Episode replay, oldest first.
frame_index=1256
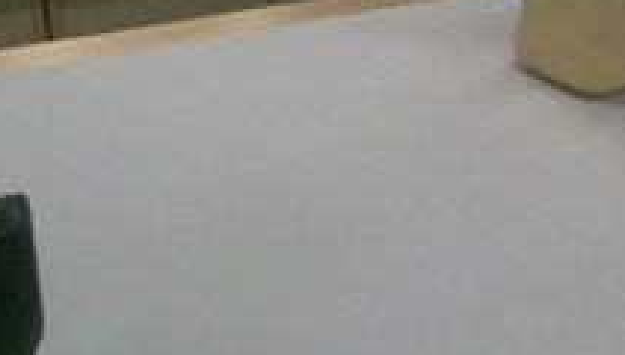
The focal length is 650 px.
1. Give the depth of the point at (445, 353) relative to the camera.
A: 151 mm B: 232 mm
B
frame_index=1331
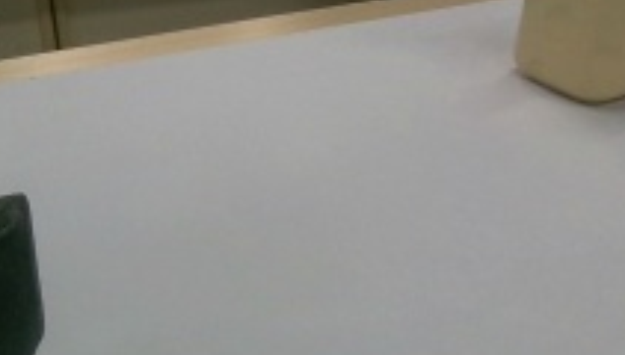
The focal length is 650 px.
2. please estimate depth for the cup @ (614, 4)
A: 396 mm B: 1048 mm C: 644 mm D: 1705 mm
A
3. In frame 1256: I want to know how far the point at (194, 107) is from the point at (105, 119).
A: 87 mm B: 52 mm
B
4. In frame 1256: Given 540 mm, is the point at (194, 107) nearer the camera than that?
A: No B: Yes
B
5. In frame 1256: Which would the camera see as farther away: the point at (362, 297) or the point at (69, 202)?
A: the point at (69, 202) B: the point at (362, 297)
A
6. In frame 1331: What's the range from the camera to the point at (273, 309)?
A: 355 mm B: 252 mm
B
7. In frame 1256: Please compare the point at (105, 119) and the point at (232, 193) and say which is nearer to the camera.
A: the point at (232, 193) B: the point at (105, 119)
A
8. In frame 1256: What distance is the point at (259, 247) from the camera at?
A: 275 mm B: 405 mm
A
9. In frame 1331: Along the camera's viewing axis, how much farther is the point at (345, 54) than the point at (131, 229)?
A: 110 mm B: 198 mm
B
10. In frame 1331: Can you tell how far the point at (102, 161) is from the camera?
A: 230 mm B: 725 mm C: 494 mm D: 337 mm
D
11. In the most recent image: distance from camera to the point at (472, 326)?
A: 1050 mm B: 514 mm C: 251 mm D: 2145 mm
C
